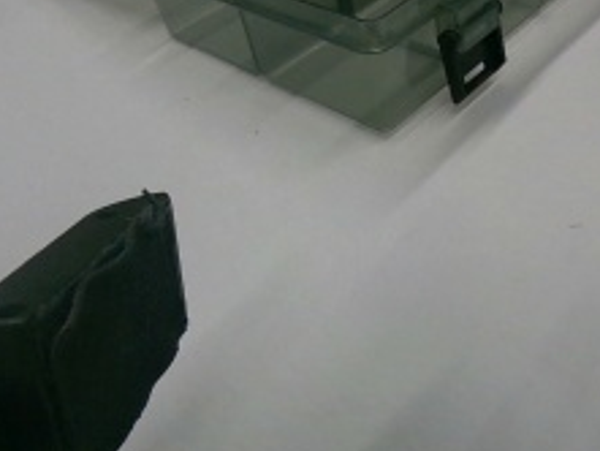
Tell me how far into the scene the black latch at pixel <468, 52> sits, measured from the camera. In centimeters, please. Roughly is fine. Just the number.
19

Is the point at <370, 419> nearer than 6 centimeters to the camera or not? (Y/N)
N.

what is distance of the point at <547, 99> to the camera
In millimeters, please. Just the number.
195

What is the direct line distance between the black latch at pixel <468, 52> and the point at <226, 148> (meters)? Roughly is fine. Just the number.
0.09

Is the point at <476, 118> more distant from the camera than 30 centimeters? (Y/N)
N.

